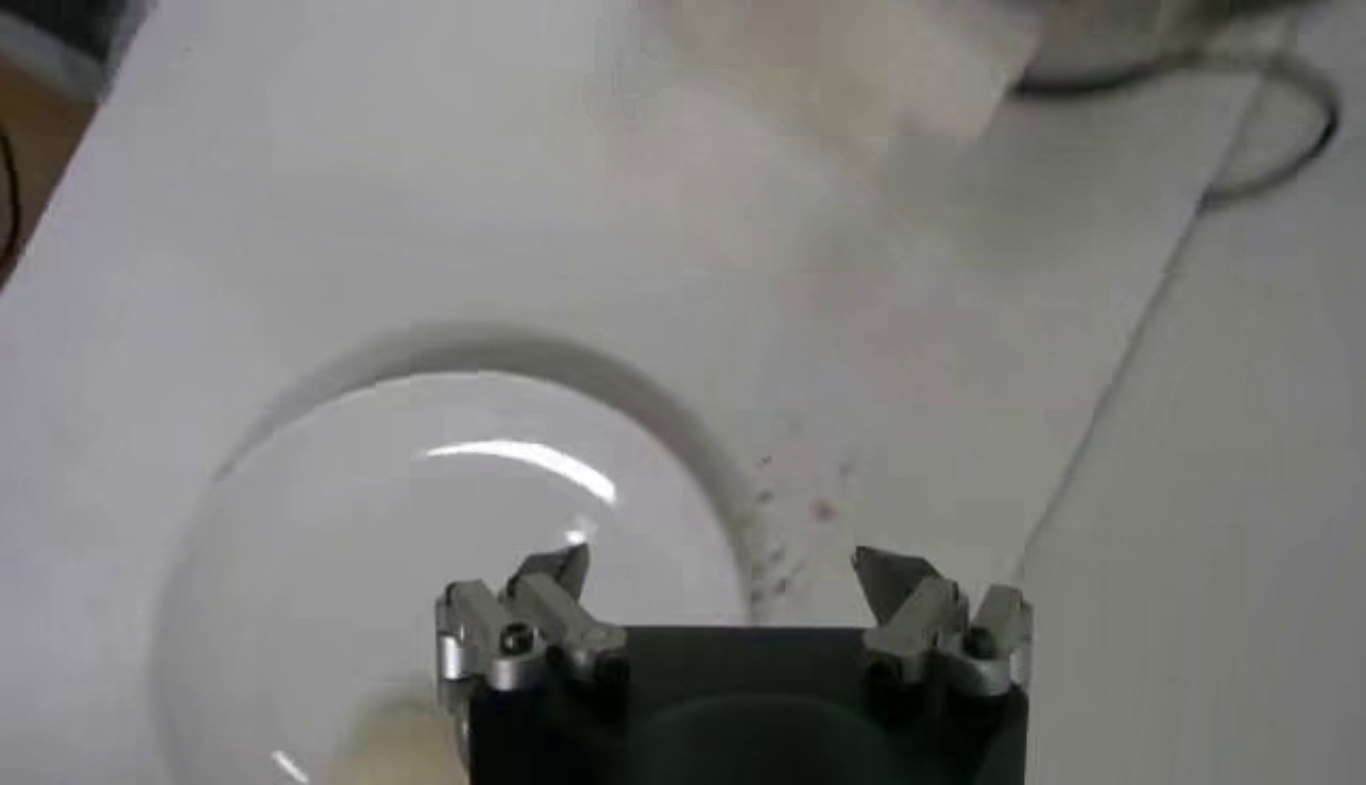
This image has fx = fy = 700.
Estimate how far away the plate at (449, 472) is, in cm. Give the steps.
Physical size ≈ 29.1 cm
Edge pixels: (153, 653), (676, 459)
Apparent size = √((676 - 153)² + (653 - 459)²) = 558 px
Depth = focal length · physical size / apparent size = 700 · 29.1 / 558 = 36.5 cm
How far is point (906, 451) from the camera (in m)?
0.451
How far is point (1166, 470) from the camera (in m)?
0.491
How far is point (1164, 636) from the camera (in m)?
0.505
